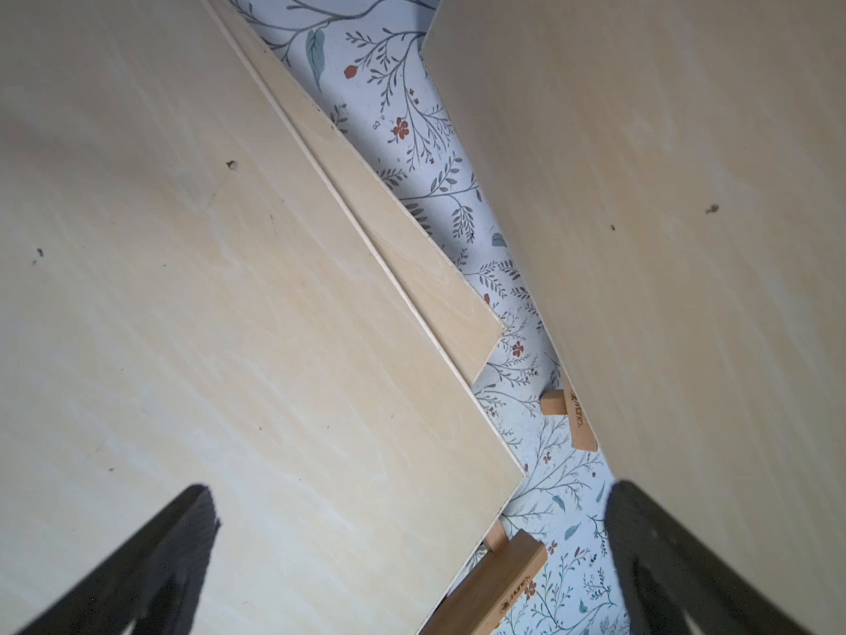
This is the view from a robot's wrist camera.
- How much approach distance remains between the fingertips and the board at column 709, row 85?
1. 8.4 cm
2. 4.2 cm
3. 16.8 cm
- 1. 8.4 cm
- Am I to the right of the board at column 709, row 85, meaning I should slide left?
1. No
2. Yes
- 1. No
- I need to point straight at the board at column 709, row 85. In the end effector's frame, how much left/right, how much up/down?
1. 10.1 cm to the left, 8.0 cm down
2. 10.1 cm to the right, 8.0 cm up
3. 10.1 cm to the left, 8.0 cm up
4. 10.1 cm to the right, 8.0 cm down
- 2. 10.1 cm to the right, 8.0 cm up
